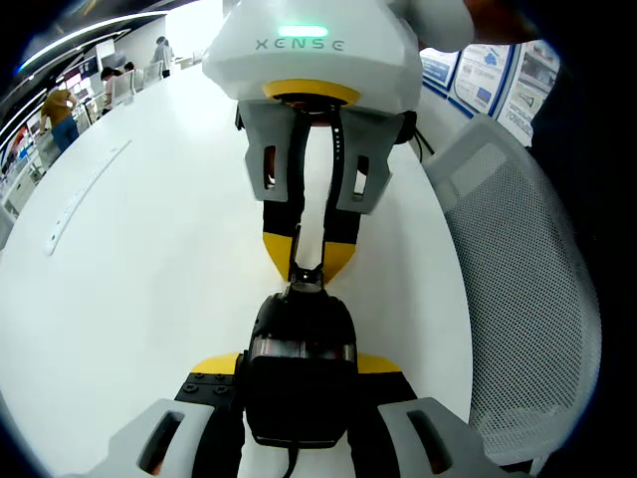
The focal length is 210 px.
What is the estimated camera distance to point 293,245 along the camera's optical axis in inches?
5.71

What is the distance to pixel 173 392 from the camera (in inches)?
4.43

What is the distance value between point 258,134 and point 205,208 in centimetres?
13.0

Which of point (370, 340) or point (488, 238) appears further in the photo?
point (488, 238)

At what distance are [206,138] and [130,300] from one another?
0.887ft

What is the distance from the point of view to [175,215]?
198 millimetres

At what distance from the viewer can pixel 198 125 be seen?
0.312 m

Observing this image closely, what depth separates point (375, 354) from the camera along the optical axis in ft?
0.481

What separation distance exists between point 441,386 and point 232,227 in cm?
24.8

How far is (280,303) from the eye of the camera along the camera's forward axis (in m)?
0.088

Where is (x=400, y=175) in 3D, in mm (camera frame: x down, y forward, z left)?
(-110, 269, -135)

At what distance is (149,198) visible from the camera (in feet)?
0.685

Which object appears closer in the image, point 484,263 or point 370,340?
point 370,340

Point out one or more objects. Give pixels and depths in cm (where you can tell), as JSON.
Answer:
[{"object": "mesh chair", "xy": [528, 300]}, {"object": "case", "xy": [300, 373], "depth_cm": 6.7}]

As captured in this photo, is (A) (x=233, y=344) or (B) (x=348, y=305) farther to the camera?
(B) (x=348, y=305)

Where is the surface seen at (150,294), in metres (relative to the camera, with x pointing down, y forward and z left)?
(0.038, 0.151, 0.142)

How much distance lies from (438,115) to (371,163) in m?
2.200

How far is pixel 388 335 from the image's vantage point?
0.509ft
